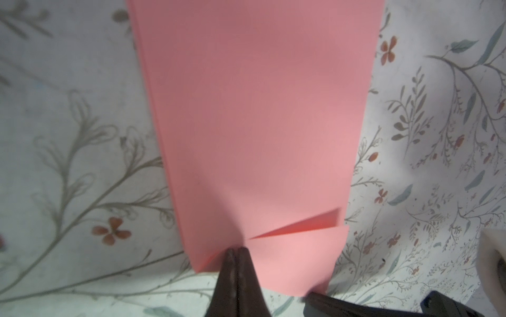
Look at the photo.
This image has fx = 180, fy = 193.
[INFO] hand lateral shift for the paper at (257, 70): 0.8 cm to the right
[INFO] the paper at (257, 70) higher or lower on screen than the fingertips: higher
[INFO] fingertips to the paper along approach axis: 1.4 cm
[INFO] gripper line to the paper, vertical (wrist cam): 8.5 cm up
